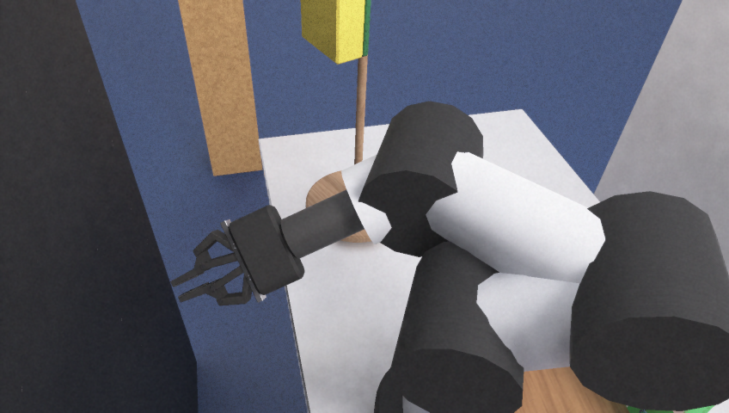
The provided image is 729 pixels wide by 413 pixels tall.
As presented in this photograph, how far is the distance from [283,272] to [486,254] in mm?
197

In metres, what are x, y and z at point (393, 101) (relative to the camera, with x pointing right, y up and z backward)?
(0.126, 0.462, -2.317)

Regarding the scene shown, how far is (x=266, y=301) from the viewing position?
1514 millimetres

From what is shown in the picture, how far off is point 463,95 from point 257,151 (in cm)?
101.2

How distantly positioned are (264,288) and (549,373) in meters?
0.354

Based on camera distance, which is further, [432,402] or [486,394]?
[432,402]

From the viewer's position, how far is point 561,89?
245.2 cm

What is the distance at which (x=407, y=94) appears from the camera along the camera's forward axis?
2.363m

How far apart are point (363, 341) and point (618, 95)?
223.6cm

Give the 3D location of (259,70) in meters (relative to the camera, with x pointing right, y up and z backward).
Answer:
(-0.490, 0.630, -2.457)

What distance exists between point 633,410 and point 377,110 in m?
1.805

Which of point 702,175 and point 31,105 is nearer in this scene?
point 31,105

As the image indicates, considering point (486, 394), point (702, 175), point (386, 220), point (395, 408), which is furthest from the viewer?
point (702, 175)

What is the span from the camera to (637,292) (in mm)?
321

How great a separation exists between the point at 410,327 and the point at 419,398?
67 millimetres

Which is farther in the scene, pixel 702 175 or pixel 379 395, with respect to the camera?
pixel 702 175

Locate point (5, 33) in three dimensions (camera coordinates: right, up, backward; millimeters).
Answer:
(-325, 157, -478)

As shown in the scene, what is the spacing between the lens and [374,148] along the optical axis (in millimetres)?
931

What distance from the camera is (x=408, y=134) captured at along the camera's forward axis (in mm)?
484

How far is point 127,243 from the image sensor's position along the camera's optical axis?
0.818 metres

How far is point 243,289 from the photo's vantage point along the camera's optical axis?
518mm

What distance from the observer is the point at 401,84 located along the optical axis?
2421 mm

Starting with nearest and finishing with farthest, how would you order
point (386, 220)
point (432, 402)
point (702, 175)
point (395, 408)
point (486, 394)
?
point (486, 394), point (432, 402), point (386, 220), point (395, 408), point (702, 175)
